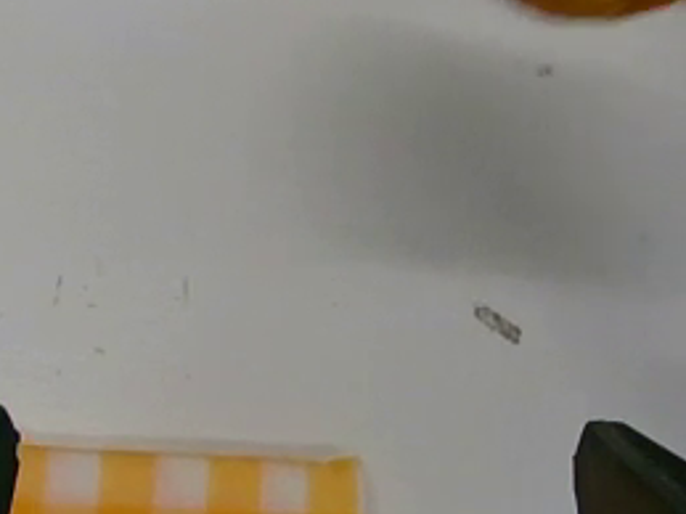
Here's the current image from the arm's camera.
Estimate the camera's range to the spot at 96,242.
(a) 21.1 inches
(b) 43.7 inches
a
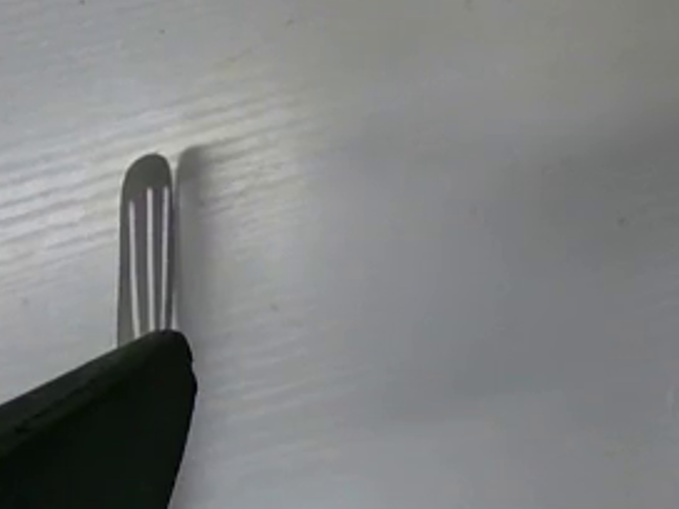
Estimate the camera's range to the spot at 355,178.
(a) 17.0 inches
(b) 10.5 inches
b
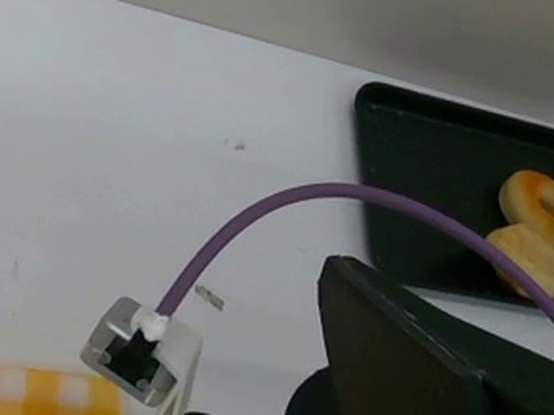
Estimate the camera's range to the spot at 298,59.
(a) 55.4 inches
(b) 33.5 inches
b
